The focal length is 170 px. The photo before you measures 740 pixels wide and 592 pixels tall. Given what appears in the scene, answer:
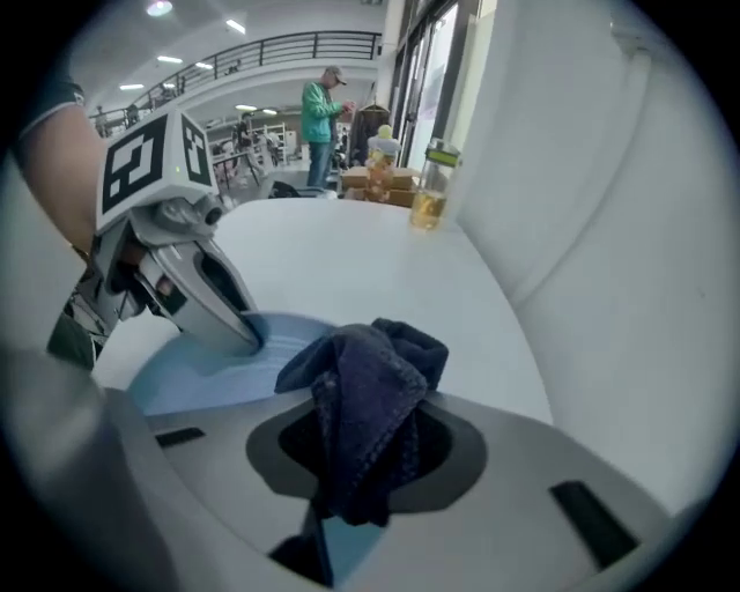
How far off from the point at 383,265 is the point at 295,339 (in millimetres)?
168

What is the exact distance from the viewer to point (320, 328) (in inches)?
5.44

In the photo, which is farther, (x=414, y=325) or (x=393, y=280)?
(x=393, y=280)

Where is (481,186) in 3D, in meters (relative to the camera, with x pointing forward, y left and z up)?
(0.338, -0.261, 0.265)

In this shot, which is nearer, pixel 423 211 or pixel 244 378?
pixel 244 378

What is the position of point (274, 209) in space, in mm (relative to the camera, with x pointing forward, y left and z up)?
(363, 238, 210)

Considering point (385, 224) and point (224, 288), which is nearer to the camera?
point (224, 288)

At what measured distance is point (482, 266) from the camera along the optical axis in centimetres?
29.2

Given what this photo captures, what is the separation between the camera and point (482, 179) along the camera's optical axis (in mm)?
330

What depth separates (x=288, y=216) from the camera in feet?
1.114

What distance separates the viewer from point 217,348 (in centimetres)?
10.4

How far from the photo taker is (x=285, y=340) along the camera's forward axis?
13.2 centimetres

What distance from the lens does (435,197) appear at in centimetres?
31.0

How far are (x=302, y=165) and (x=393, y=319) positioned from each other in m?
4.898

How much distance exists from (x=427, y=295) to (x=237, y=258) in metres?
0.297

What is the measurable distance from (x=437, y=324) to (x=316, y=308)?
0.468 ft

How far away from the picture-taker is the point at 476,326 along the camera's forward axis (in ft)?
0.659

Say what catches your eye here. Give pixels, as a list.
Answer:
- cloth [363,398]
- plate [213,354]
- person [319,117]
